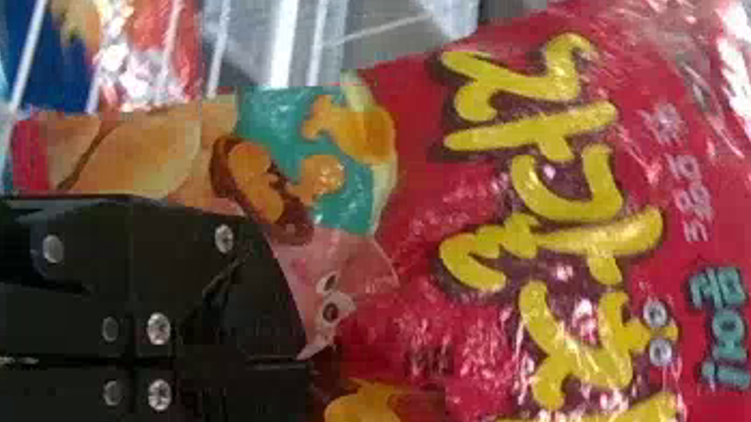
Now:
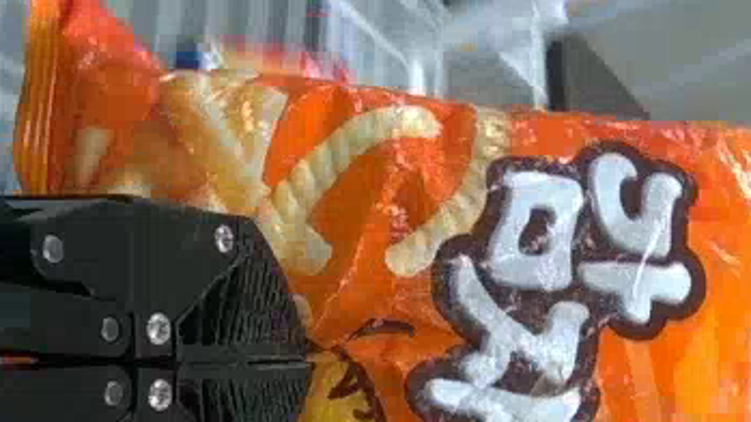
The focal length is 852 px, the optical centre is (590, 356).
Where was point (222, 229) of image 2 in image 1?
on the gripper
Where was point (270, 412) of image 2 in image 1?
on the gripper
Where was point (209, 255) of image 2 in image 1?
on the gripper
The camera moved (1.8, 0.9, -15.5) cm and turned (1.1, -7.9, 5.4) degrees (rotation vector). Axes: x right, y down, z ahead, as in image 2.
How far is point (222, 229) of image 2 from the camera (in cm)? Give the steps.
Same point in image 1: it moves with the camera, so can't triangulate
Estimated depth ≈ 14.7 cm
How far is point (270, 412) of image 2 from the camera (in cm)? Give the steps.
Same point in image 1: it moves with the camera, so can't triangulate
Estimated depth ≈ 16.2 cm
